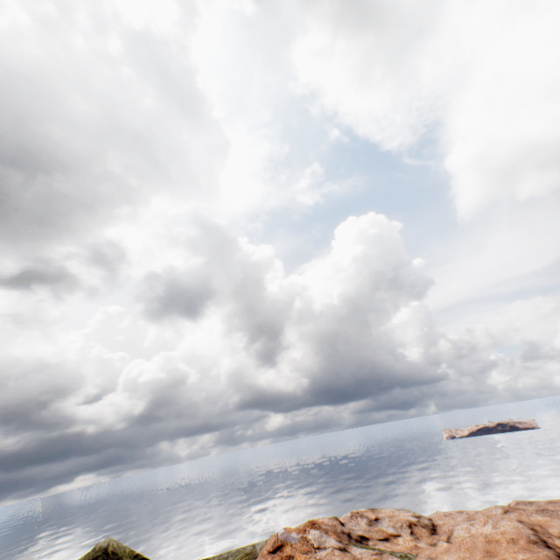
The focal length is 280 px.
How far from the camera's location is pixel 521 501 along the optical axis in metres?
40.4

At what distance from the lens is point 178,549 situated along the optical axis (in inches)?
2795

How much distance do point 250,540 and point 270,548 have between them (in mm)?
63520

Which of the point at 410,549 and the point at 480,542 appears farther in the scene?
the point at 410,549

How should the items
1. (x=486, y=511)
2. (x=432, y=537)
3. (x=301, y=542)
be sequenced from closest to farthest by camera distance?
(x=301, y=542)
(x=432, y=537)
(x=486, y=511)

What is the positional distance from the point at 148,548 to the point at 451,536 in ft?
270

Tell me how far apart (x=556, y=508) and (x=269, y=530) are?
2524 inches

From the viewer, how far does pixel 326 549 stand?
20.3 metres

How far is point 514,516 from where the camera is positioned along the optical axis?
107ft

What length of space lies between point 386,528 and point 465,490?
66286mm

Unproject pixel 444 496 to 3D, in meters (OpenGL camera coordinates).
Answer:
(44.57, -58.83, -76.06)

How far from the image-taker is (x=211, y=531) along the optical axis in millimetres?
79688

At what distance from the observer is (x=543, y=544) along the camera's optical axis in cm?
2619

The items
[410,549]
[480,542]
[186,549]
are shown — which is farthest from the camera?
[186,549]

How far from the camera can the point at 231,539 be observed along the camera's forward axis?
7175cm

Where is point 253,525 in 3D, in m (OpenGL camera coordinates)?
(-7.52, -69.19, -78.94)

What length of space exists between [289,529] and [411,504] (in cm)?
7285

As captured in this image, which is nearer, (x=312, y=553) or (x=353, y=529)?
(x=312, y=553)

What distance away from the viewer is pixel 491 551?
25234 millimetres

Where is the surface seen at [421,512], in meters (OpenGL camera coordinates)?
(34.54, -56.78, -68.44)

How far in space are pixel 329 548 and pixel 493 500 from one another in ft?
251

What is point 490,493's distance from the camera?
73000 mm

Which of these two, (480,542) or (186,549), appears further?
(186,549)
